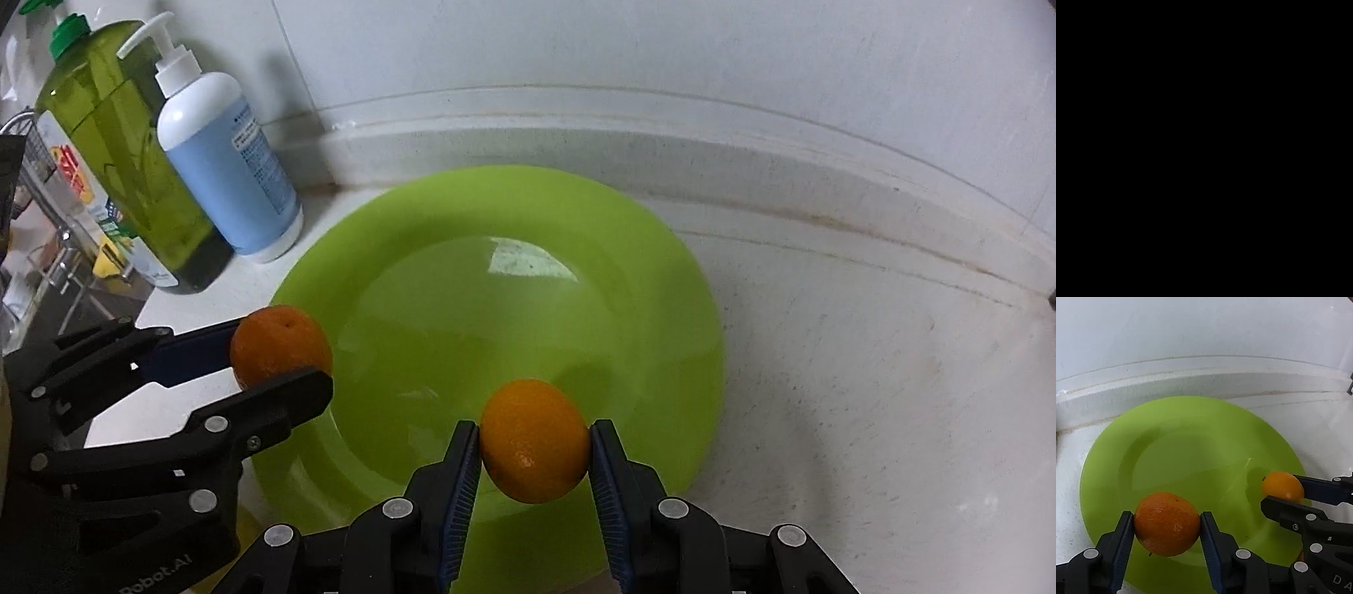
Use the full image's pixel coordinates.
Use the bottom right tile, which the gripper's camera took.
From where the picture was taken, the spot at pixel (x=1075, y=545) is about 12.2 cm away.
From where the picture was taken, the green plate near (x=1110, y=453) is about 16.9 cm away.
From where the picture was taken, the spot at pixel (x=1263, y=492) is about 16.0 cm away.
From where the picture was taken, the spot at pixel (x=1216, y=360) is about 24.9 cm away.
